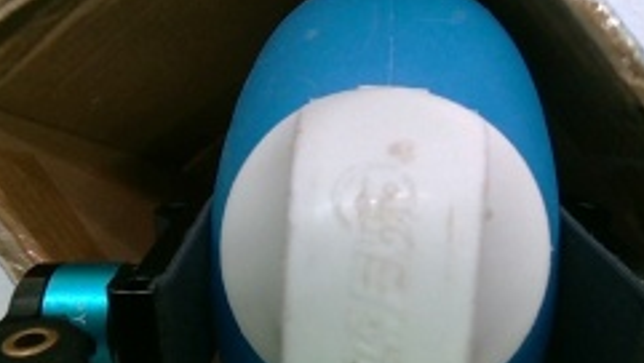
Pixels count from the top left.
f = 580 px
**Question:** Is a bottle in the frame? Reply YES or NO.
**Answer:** YES

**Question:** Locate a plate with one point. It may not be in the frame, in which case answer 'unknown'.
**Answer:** unknown

